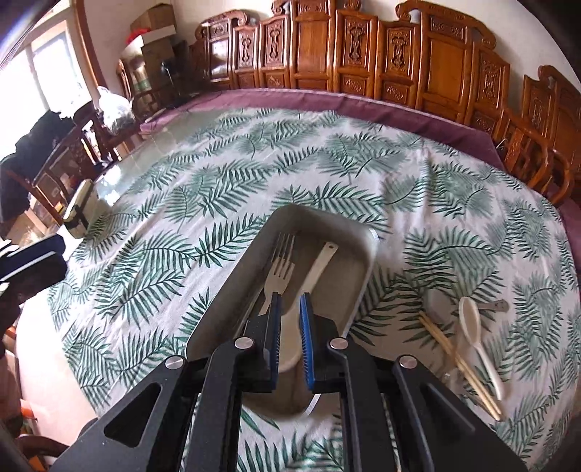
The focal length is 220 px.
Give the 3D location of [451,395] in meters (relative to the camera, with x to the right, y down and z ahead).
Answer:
(0.052, 0.048, 0.045)

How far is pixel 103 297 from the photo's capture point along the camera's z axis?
26.9 cm

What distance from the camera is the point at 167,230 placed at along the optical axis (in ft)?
1.102

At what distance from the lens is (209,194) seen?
376mm

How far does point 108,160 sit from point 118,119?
543 millimetres

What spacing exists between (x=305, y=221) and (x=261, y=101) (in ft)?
3.294

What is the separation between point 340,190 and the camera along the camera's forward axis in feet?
1.126

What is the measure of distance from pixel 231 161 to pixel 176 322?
32.9 cm

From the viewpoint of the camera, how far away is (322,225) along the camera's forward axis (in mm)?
260

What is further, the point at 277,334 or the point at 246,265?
the point at 246,265

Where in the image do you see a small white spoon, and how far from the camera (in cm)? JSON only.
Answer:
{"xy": [472, 322], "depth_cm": 18.6}

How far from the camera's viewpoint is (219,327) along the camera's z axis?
8.28 inches

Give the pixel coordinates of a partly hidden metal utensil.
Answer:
(495, 307)

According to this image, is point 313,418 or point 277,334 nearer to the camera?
point 277,334

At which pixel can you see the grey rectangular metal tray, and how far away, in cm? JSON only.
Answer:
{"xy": [367, 250], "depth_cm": 24.4}

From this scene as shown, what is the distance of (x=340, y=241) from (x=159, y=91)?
5.754 feet

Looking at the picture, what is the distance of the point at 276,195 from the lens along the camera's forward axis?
1.149 ft

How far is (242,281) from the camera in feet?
0.756

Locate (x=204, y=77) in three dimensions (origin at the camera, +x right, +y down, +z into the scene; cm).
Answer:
(-64.8, -128.4, 126.1)

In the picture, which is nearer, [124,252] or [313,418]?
[313,418]

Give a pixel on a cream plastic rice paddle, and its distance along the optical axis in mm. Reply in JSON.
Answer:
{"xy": [316, 268], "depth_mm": 256}
